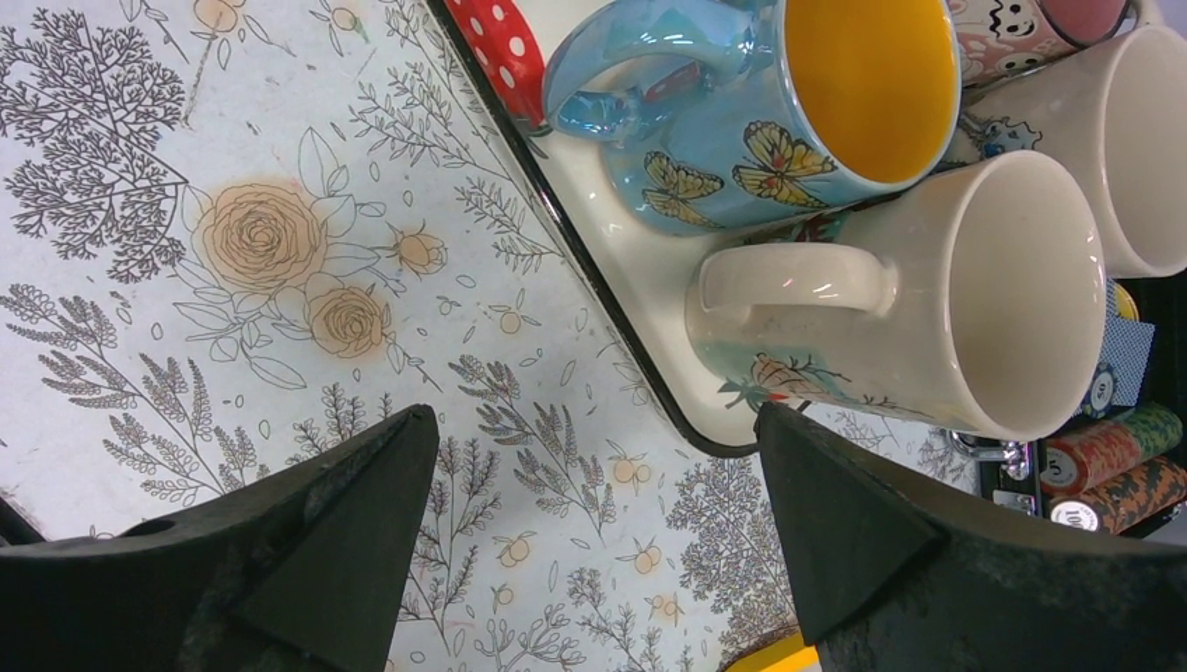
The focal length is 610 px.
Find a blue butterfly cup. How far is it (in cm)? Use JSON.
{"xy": [780, 118], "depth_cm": 17.8}
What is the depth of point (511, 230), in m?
0.259
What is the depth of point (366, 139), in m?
0.232
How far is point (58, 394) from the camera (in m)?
0.192
